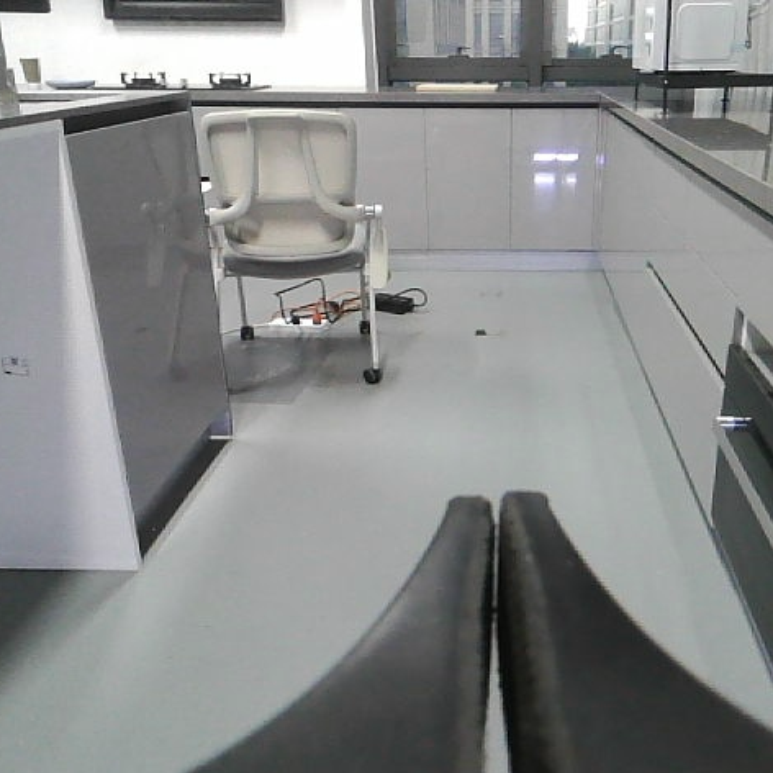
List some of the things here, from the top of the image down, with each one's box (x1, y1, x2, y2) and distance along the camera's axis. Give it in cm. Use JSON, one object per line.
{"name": "white chair", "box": [203, 110, 388, 383], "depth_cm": 241.1}
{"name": "small black object", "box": [375, 293, 414, 314], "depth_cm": 336.0}

